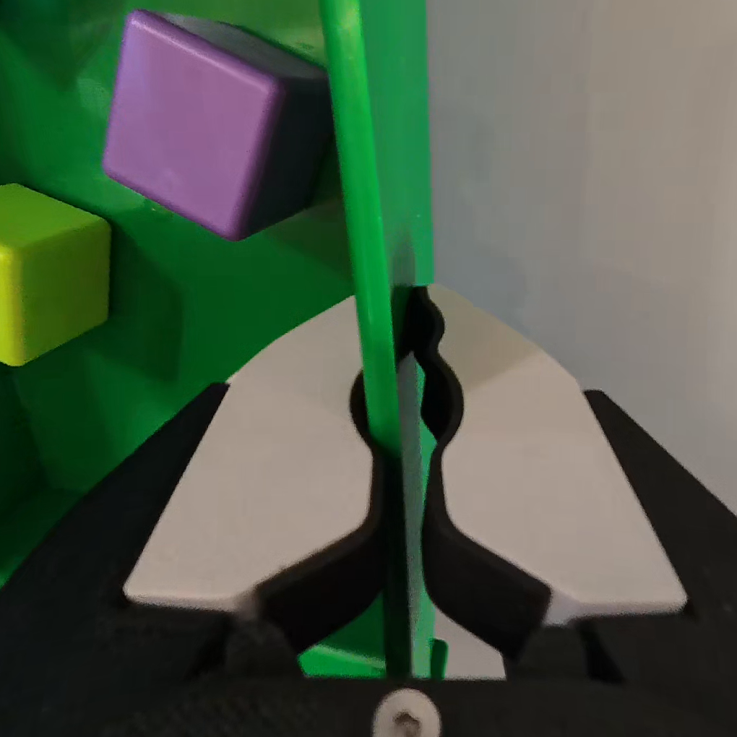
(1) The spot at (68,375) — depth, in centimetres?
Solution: Roughly 23.1 centimetres.
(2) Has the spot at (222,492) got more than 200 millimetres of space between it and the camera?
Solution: No.
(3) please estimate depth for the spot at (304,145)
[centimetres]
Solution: Somewhere near 14.3 centimetres.
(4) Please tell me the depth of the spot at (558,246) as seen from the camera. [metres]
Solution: Approximately 0.166 metres.
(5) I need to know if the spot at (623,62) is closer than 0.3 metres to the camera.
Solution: Yes.
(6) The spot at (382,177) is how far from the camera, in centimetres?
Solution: About 8.4 centimetres.
